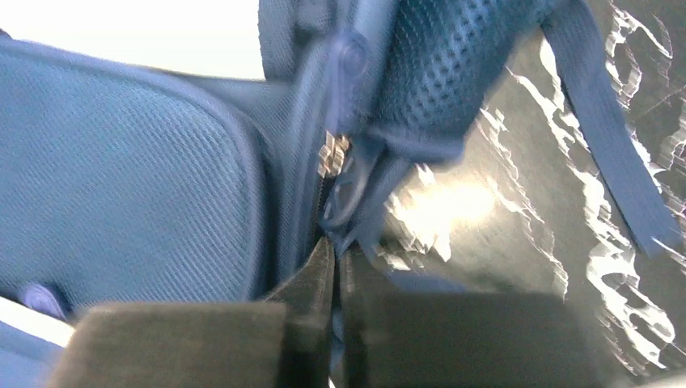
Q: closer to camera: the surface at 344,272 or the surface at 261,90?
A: the surface at 344,272
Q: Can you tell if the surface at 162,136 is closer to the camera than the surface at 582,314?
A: yes
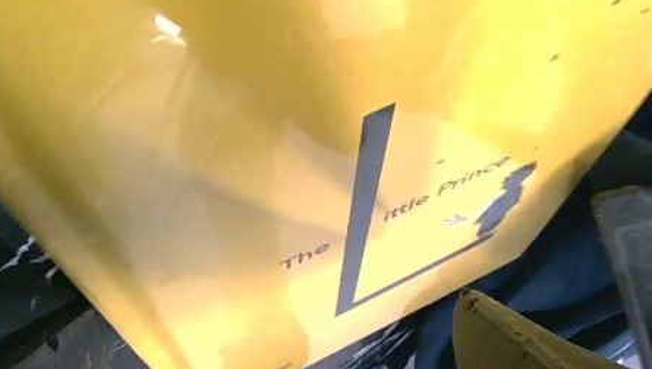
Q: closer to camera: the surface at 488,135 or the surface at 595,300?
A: the surface at 488,135
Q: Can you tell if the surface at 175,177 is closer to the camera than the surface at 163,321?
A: yes
